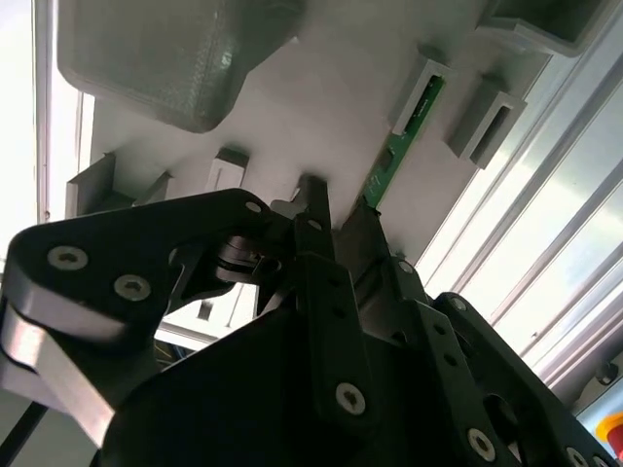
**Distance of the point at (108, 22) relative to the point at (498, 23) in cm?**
15.7 centimetres

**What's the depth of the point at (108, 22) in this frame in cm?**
6.0 centimetres

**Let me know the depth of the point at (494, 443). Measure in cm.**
6.9 centimetres

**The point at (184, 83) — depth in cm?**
6.5 centimetres

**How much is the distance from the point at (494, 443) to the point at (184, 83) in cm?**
8.3 centimetres

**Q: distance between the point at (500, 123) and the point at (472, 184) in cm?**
5.2 centimetres

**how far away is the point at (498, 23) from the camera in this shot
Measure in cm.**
15.9 centimetres

